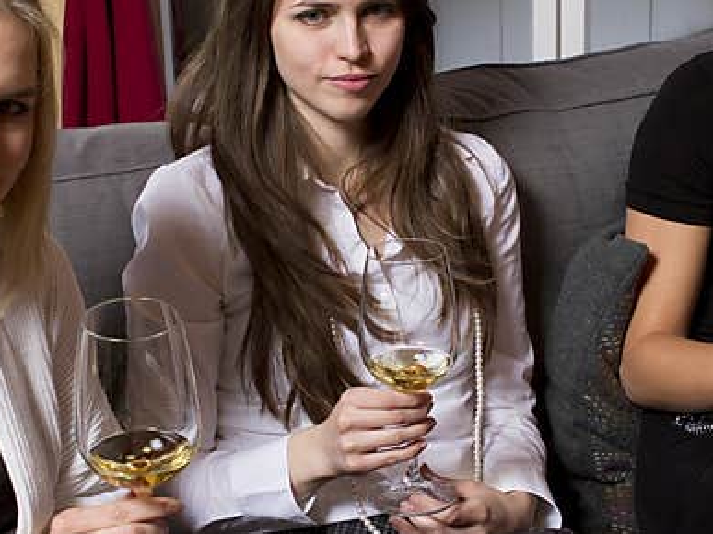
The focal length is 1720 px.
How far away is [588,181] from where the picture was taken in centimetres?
230

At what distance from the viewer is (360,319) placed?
162cm

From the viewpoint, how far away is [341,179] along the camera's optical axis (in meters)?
2.00

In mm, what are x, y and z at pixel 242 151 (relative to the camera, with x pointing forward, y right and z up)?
(1953, -129, 130)

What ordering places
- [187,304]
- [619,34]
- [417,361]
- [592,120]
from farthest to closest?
[619,34] > [592,120] > [187,304] > [417,361]

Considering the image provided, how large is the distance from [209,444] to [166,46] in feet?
5.35

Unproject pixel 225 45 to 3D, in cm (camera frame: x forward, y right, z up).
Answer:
(197, -15, 25)

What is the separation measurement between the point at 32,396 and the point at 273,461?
31cm

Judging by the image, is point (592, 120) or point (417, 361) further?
point (592, 120)

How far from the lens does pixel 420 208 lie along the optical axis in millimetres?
1998

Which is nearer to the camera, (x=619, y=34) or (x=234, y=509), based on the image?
(x=234, y=509)

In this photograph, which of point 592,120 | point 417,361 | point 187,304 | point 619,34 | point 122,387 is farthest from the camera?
point 619,34

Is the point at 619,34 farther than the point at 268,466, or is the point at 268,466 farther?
the point at 619,34

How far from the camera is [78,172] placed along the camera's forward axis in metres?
2.08

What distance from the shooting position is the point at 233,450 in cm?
190

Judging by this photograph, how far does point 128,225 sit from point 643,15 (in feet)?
5.35

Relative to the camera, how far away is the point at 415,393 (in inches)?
64.3

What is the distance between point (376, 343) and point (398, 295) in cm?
5

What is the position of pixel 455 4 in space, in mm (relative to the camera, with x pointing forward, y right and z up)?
(3394, 196, 516)

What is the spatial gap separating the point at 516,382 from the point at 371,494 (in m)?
0.28

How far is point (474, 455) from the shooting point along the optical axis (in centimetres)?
195

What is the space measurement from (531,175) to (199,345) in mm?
603

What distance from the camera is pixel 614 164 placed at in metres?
2.33
